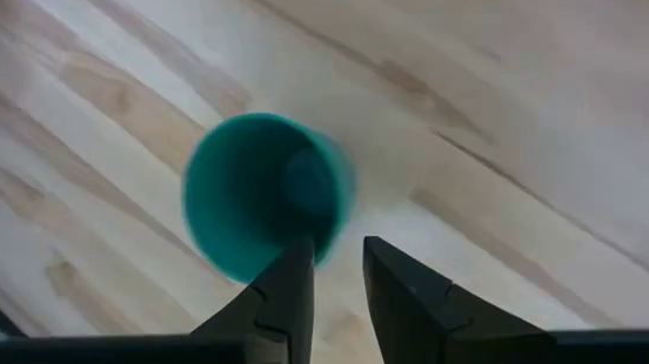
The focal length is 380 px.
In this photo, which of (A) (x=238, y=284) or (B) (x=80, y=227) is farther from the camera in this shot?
(B) (x=80, y=227)

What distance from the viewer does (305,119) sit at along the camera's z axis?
26.8 cm

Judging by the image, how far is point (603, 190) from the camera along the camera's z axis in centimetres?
22.6

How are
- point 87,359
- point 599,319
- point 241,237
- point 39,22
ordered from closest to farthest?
1. point 87,359
2. point 241,237
3. point 599,319
4. point 39,22

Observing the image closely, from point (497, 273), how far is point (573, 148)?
8.7 centimetres

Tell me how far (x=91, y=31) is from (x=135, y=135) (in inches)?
3.79

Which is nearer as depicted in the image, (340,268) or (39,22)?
(340,268)

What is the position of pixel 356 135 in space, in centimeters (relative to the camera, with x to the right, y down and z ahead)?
(2.2, -3.1, 26.0)

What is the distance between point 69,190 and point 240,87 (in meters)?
0.188

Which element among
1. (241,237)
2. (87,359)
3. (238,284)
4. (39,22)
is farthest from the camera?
(39,22)

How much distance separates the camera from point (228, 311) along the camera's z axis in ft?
0.204

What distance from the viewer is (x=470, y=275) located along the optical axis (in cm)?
24.8

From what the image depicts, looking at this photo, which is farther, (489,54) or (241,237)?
(489,54)

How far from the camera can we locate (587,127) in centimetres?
22.6

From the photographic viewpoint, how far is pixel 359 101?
0.258 meters

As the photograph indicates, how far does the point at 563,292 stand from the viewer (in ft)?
0.772

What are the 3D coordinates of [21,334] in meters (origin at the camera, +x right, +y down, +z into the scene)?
(-0.296, 0.149, 0.358)

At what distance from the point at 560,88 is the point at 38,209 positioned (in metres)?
0.425

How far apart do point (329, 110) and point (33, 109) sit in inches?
10.81

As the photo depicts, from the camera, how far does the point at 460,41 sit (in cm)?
23.9

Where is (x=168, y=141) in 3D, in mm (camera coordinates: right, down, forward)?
(-123, -32, 298)

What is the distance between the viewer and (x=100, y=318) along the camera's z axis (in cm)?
33.1

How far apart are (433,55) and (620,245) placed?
6.20 inches
